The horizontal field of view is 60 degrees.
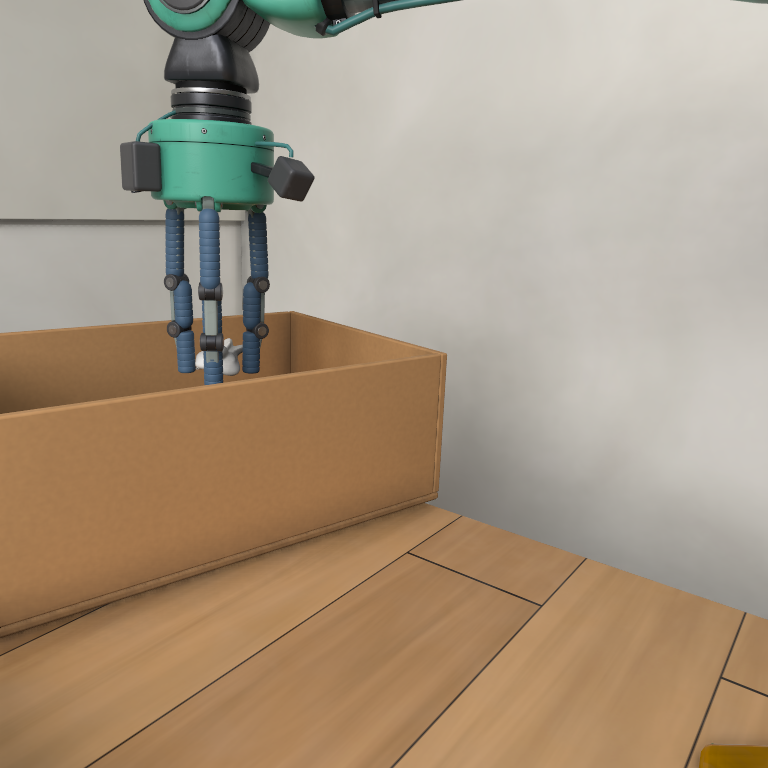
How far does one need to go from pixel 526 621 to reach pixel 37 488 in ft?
1.11

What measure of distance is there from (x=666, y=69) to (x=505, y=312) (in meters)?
0.47

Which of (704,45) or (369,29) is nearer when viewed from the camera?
(704,45)

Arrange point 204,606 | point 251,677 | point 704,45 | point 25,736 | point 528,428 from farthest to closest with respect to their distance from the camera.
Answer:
point 528,428 → point 704,45 → point 204,606 → point 251,677 → point 25,736

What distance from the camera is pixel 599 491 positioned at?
123.1 cm

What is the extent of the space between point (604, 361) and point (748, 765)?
89.5 cm

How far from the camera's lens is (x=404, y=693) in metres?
0.40

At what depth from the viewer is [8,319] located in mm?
1262

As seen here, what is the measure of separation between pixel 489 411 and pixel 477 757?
1.01 meters

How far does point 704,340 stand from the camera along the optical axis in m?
1.08

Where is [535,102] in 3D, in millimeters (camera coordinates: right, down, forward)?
(265, -493, 1168)

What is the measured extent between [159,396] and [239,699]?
20.1 centimetres

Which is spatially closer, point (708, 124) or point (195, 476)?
point (195, 476)

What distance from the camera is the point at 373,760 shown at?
1.136 ft

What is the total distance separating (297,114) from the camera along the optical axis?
149.4cm

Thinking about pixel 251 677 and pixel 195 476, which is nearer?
pixel 251 677

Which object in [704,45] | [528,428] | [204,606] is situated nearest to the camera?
[204,606]

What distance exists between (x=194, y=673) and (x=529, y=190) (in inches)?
40.49

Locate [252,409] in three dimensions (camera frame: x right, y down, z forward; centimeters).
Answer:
(-10.0, 1.9, 50.5)

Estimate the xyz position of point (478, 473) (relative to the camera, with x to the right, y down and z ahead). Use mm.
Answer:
(196, 186, 1383)

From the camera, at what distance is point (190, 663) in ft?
1.36

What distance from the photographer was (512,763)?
1.140 feet

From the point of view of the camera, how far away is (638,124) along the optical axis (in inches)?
42.31
